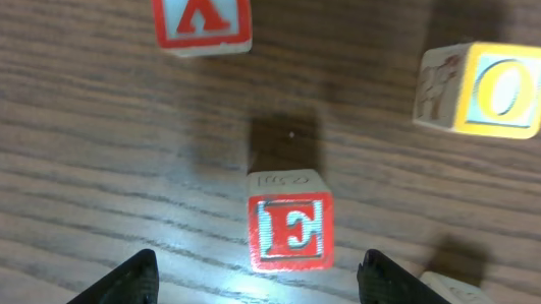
> I want to know how far the yellow-faced cube is from the camera. Report lengths in cm. Tell me briefly.
I'd say 10.7 centimetres.
> can u tell if the yellow-faced cube is left or right of gripper
Tell me briefly.
That's right.
